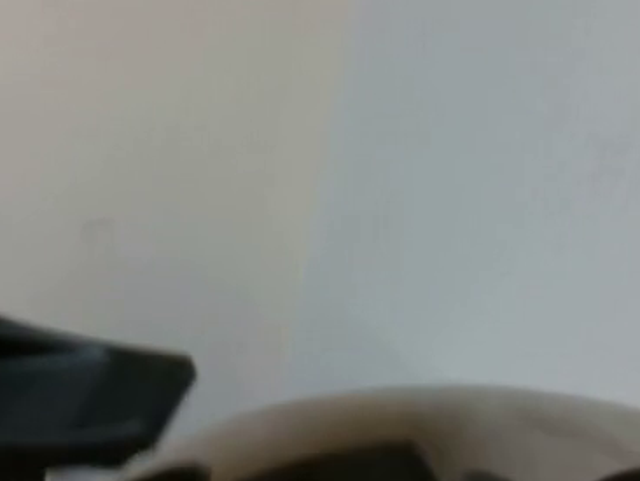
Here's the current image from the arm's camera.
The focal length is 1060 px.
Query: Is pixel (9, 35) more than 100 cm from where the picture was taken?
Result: No
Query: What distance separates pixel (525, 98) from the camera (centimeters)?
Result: 79.1 cm
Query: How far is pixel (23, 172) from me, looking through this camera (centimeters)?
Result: 87.8 cm
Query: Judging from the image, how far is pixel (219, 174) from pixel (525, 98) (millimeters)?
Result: 302 mm
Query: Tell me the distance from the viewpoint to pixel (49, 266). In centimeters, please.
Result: 91.7 cm
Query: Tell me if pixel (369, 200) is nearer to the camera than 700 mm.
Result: No
